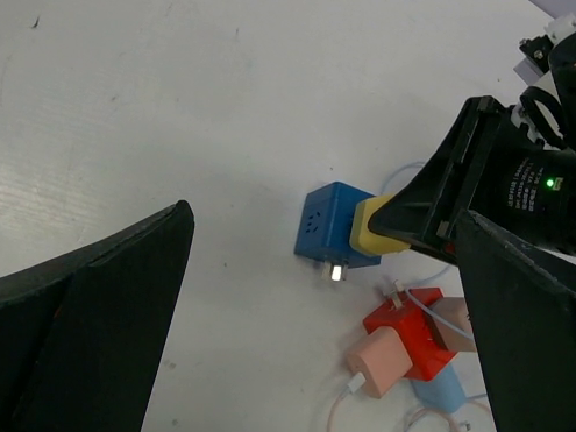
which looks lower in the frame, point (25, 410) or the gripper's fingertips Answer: point (25, 410)
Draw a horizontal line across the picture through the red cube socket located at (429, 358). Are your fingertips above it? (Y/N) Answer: Y
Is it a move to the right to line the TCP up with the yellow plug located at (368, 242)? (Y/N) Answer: Y
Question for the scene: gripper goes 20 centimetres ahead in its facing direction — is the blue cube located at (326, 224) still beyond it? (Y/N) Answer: N
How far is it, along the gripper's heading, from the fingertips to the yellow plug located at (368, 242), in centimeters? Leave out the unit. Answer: 9.3
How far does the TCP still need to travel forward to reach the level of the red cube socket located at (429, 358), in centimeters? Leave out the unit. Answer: 4.0
